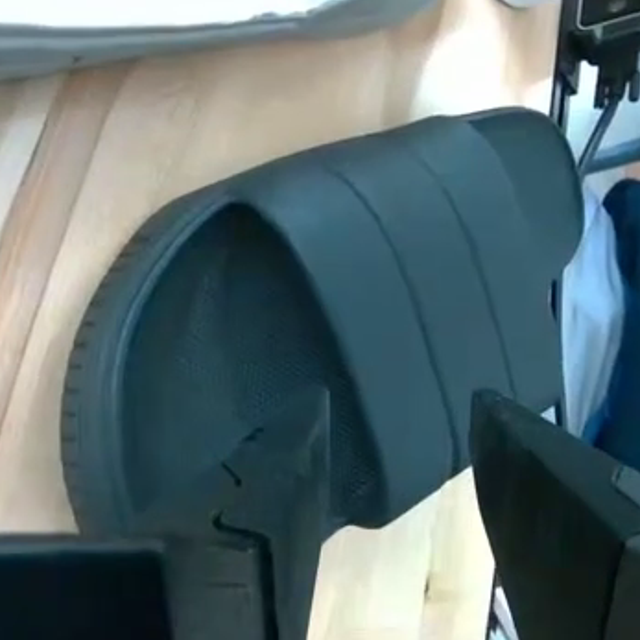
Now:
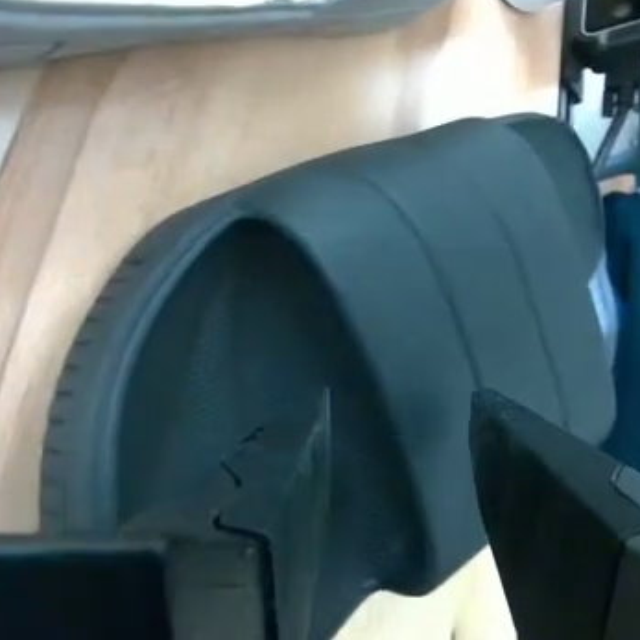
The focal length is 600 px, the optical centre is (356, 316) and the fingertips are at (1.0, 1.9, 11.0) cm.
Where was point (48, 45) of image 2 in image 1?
[69, 60]
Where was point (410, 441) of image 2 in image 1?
[373, 396]
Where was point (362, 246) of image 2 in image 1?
[332, 232]
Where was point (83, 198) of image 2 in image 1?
[99, 184]
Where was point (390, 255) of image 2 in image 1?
[356, 241]
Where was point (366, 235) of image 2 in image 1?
[335, 222]
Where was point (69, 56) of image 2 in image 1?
[86, 66]
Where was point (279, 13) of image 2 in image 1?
[267, 26]
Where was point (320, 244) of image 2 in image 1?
[294, 230]
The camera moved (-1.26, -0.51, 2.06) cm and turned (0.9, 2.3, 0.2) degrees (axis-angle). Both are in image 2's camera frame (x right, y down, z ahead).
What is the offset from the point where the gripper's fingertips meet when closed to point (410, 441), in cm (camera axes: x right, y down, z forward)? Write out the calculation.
In image 1: (373, 396)
Lens distortion: small
With the camera's turn undone = (373, 396) rotated by (-0.9, -2.3, -0.2) degrees = (349, 406)
Parallax in x = 349 − 410 = -61 px
Pixels from centre = 349 − 356 = -7 px
Depth = (focal length × move right − pixels from centre × move ahead) / parallax = (600 × (-1.26) − (-7) × 2.06) / (-61) = (-756 − (-14.42)) / (-61) = -741.58 / (-61) = 12.2 cm
Right of the camera = (x − centre x) × depth / focal length = (410 − 356) × 12.2 / 600 = 1.1 cm
Down from the camera = (y − centre y) × depth / focal length = (441 − 316) × 12.2 / 600 = 2.5 cm
From the fingertips = (right, down, depth) − fingertips = (1.1, 2.5, 12.2) − (1.0, 1.9, 11.0) = (0.1, 0.6, 1.2) cm
Between the fingers? maybe
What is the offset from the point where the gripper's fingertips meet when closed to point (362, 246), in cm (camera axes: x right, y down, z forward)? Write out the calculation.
In image 1: (332, 232)
Lens distortion: small
With the camera's turn undone = (332, 232) rotated by (-0.9, -2.3, -0.2) degrees = (308, 242)
Parallax in x = 308 − 362 = -54 px
Pixels from centre = 308 − 356 = -48 px
Depth = (focal length × move right − pixels from centre × move ahead) / parallax = (600 × (-1.26) − (-48) × 2.06) / (-54) = (-756 − (-98.88)) / (-54) = -657.12 / (-54) = 12.2 cm
Right of the camera = (x − centre x) × depth / focal length = (362 − 356) × 12.2 / 600 = 0.1 cm
Down from the camera = (y − centre y) × depth / focal length = (246 − 316) × 12.2 / 600 = -1.4 cm
From the fingertips = (right, down, depth) − fingertips = (0.1, -1.4, 12.2) − (1.0, 1.9, 11.0) = (-0.9, -3.3, 1.2) cm
Between the fingers? no
